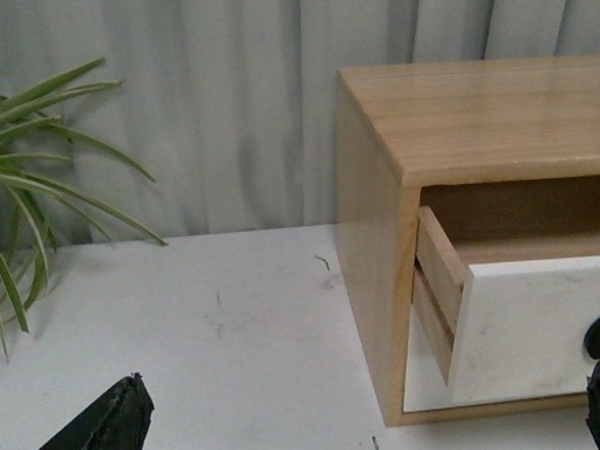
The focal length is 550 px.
Compute the depth of the spot at 338,279 in camera coordinates.
A) 23.0 inches
B) 40.8 inches
C) 12.9 inches
A
Estimate the camera's range to the spot at 221,447.
A) 15.4 inches
B) 9.5 inches
C) 5.9 inches
D) 3.7 inches
A
depth from camera for the spot at 368,126
A) 44.5 inches
B) 15.4 inches
C) 26.2 inches
B
Camera-wise, the spot at 408,364 or the spot at 563,41, which is closer?
A) the spot at 408,364
B) the spot at 563,41
A
